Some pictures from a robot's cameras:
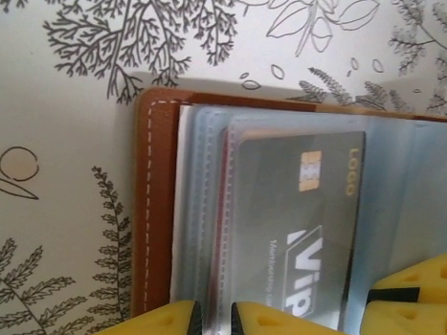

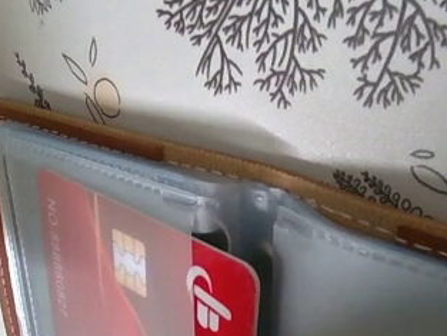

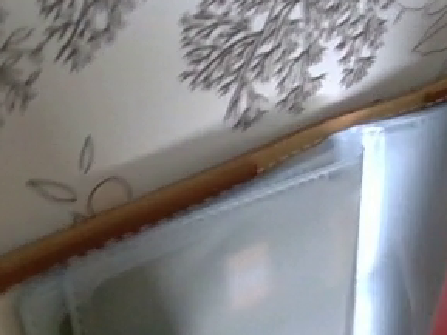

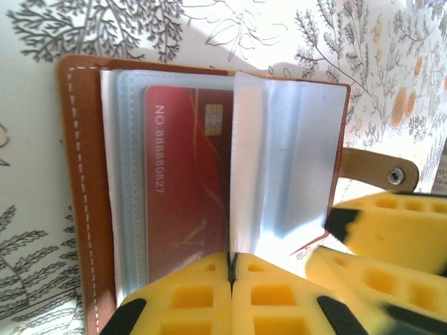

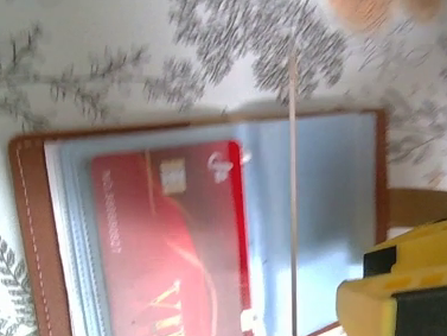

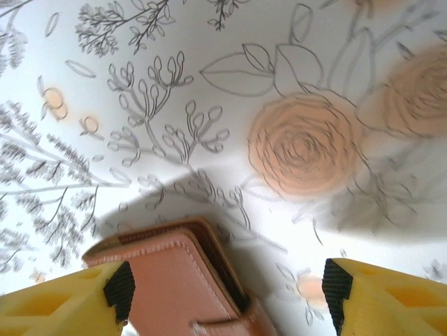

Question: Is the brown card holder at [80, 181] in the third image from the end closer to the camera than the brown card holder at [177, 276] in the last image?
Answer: yes

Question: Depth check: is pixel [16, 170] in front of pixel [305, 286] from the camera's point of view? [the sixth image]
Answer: no

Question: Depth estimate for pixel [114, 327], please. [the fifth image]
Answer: 16 cm

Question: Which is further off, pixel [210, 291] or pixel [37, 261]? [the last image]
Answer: pixel [37, 261]

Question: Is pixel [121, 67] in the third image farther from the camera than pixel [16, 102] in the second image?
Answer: no

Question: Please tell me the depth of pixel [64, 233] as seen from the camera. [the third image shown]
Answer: 8 cm

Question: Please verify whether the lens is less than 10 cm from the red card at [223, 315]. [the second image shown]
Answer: yes

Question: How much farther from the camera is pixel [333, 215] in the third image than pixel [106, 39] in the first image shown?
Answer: 3 cm

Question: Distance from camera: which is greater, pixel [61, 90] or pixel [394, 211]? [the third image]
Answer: pixel [394, 211]

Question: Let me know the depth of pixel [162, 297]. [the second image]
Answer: 9 cm

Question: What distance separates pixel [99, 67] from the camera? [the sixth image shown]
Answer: 11 cm

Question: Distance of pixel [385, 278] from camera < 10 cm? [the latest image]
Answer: yes

